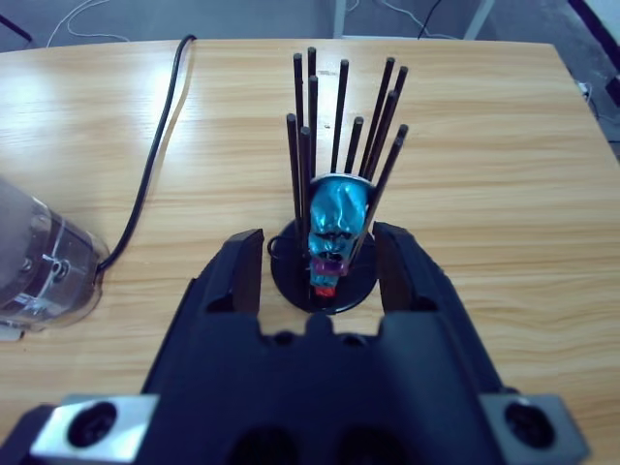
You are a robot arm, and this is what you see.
Out of the spot at pixel (243, 230) and the blue capsule at (334, 218), which one is the farther away?
=> the spot at pixel (243, 230)
i need the depth for the spot at pixel (66, 66)
Use cm.
=> 39 centimetres
What is the distance between the camera and the spot at pixel (554, 211)? Use cm.
=> 33 centimetres
